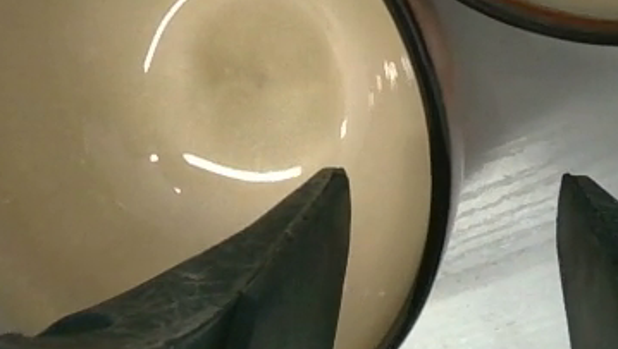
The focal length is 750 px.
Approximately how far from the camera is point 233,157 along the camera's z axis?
0.694ft

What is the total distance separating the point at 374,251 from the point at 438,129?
4.7cm

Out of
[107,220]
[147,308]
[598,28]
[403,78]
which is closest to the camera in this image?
[147,308]

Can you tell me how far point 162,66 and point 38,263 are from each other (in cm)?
5.6

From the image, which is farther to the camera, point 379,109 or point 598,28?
point 379,109

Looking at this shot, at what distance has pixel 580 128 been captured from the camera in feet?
0.588

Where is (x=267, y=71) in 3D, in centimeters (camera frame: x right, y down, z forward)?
(-1.0, -2.7, 19.9)

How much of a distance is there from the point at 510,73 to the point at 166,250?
9.9 centimetres

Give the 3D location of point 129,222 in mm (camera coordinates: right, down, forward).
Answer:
(-44, 12, 207)

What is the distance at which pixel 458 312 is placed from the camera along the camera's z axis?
212 mm

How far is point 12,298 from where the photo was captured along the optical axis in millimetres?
191

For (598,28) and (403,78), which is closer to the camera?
(598,28)

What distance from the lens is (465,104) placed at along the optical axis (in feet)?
0.622

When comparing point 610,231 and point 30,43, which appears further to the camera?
point 30,43

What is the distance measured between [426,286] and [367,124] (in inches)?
2.52

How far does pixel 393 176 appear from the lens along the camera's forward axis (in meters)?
0.173

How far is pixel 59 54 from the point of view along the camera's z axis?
19.2 centimetres

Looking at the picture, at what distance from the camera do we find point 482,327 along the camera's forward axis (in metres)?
0.211

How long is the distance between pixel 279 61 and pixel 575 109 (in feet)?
0.252

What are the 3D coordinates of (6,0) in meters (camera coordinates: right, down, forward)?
(-0.066, -0.039, 0.180)

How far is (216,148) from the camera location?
0.212 meters

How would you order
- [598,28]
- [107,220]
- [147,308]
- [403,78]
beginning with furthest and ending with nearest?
[107,220]
[403,78]
[598,28]
[147,308]

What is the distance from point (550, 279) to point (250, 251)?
0.394 ft
